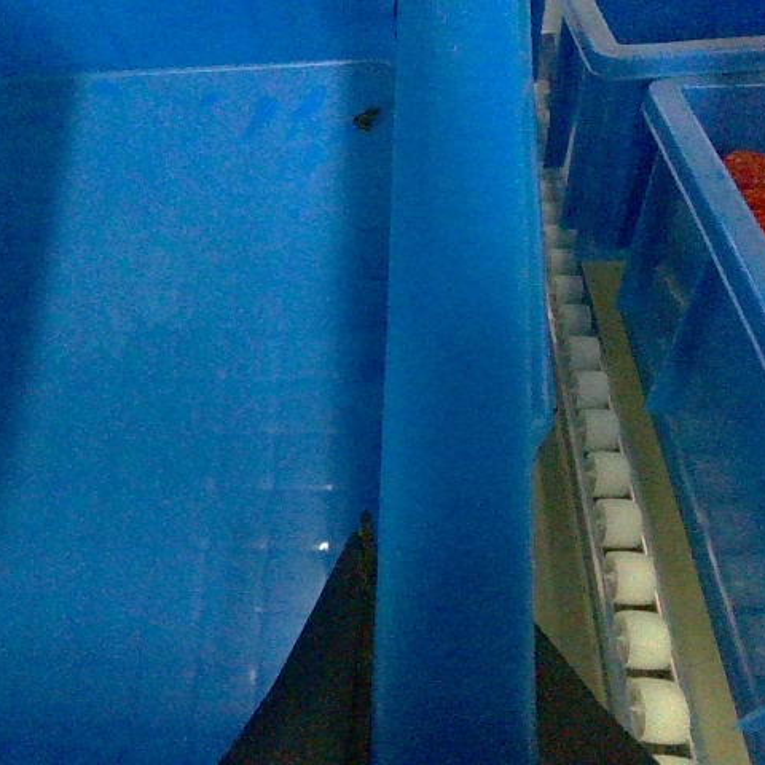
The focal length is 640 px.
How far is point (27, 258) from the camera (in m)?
0.28
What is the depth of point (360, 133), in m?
0.29
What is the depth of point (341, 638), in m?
0.07
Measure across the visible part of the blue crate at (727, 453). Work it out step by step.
Actual size: about 35.8 cm
Endpoints: (727, 78), (727, 670)
Apparent size = 670 - 78 = 592 px
